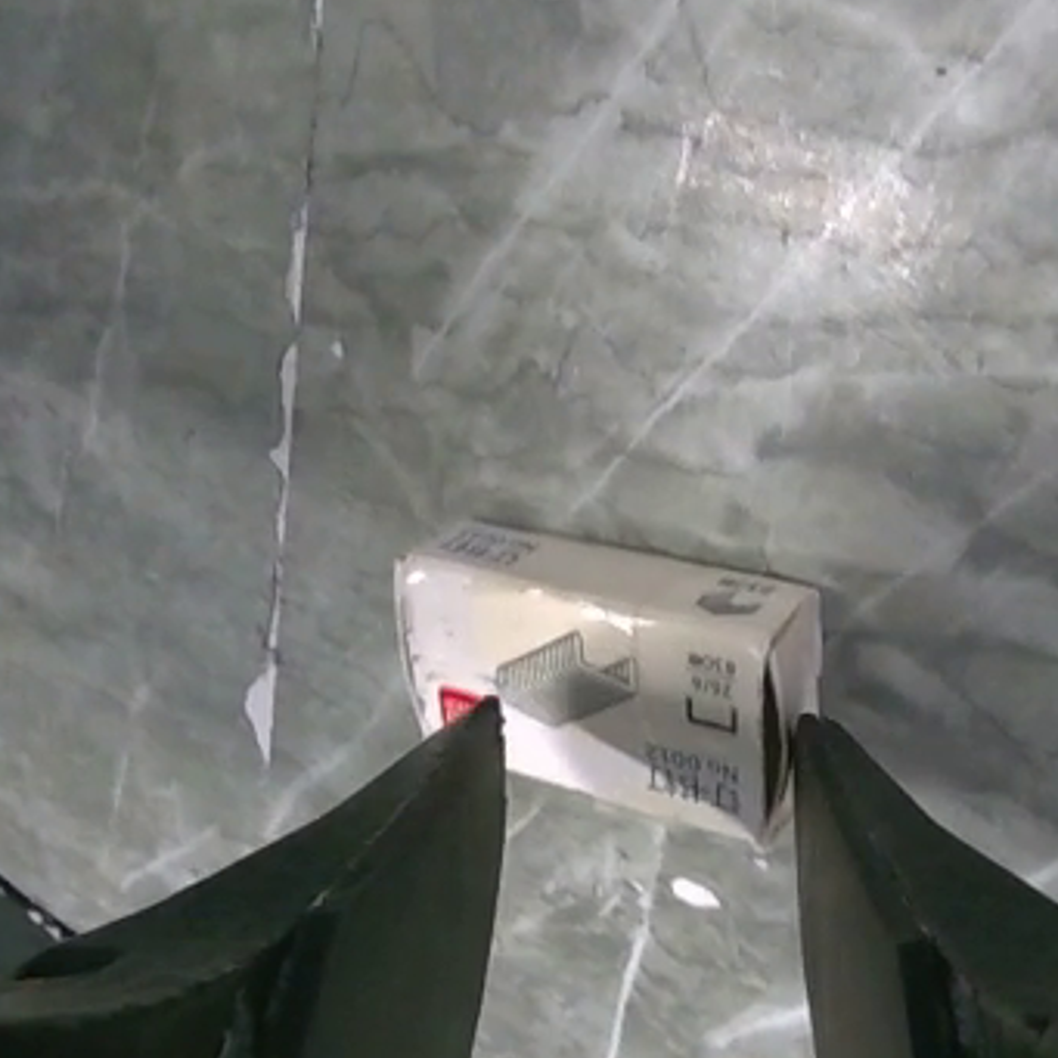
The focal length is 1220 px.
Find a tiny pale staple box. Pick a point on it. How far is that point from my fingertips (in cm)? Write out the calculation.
Where the fingertips would meet: at (646, 740), depth ≈ 14.9 cm
Tiny pale staple box: at (656, 681), depth ≈ 14.9 cm
Forward = object depth − fingertip depth = 14.9 − 14.9 = 0.0 cm
Right of the fingertips ≈ 0.1 cm
Down from the fingertips ≈ -0.7 cm
Straight-line distance = √(forward² + right² + down²) = √(0.0² + 0.1² + (-0.7)²) = 0.7 cm
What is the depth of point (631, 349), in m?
0.15
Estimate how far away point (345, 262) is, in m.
0.17
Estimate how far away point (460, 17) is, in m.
0.14
